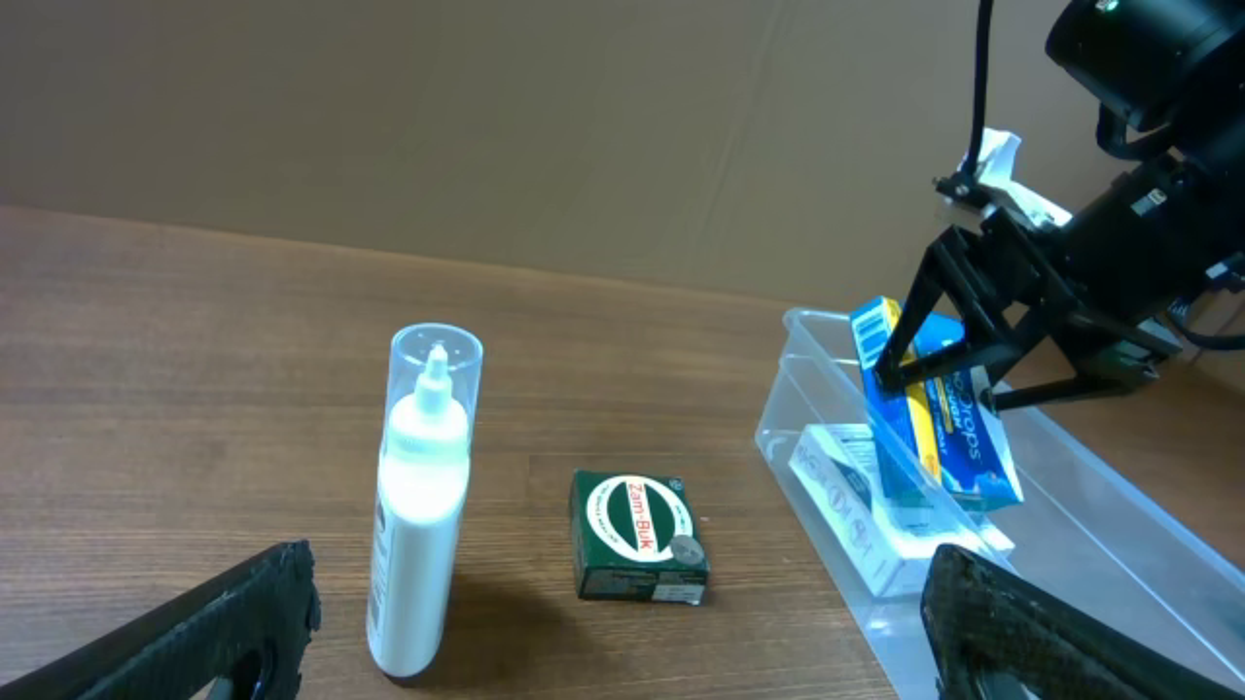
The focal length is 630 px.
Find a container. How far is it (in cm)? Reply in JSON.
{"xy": [1109, 553], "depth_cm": 31.8}
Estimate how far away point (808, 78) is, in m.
0.569
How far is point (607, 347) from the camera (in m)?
0.518
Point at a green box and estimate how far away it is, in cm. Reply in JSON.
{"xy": [642, 562], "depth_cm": 29.9}
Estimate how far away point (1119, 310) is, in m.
0.275
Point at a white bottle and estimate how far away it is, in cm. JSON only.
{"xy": [425, 444], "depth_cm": 20.3}
